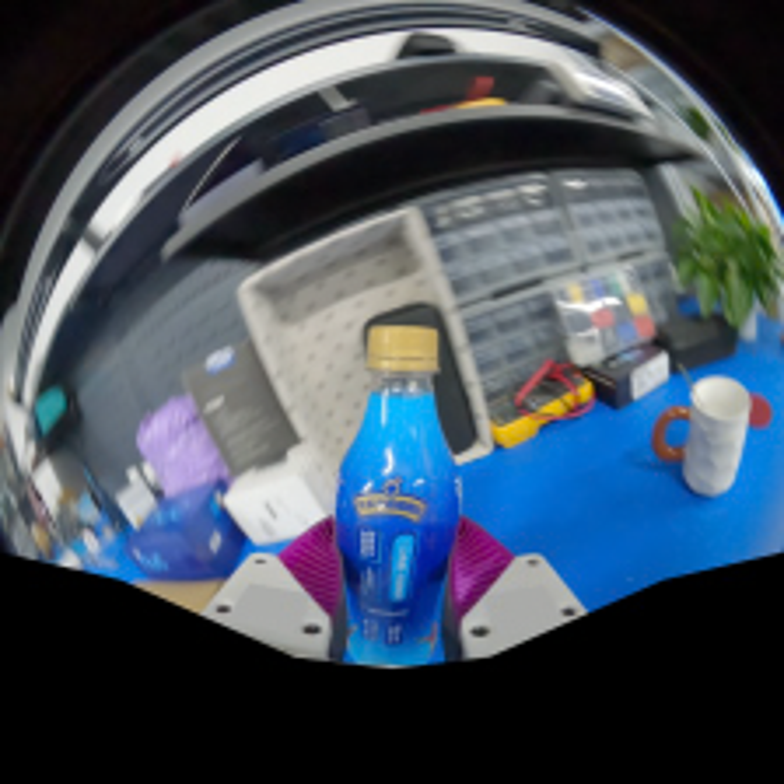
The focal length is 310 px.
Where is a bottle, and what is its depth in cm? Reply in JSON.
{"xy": [397, 484], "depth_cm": 10.0}
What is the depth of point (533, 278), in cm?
43.1
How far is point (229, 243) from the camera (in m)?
0.414
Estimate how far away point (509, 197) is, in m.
0.387
